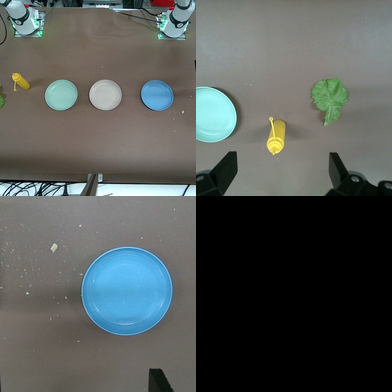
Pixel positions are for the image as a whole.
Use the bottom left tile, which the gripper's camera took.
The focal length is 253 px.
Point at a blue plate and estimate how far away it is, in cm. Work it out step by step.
Pixel: (127, 290)
Endpoints: (81, 291), (172, 291)
Apparent size = 172 − 81 = 91 px
True size ≈ 20.0 cm
Depth = focal length × true size / apparent size = 253 × 20.0 / 91 = 55.6 cm
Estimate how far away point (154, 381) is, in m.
0.135
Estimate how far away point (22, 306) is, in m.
0.586
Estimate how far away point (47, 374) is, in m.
0.615
